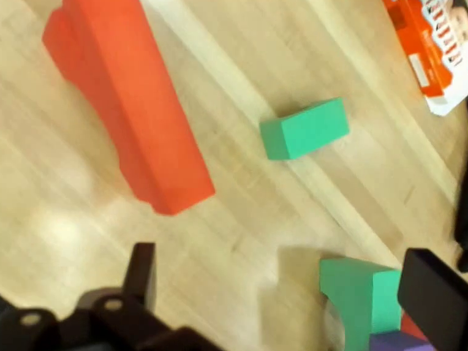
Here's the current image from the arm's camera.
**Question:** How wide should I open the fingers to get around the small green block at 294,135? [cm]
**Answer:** Around 3.9 centimetres, I'd say.

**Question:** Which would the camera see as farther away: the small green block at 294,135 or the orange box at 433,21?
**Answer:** I think the orange box.

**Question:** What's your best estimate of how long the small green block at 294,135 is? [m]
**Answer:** That's around 0.084 metres.

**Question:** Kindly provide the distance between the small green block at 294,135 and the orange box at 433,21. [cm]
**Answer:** Around 21.9 centimetres, point to point.

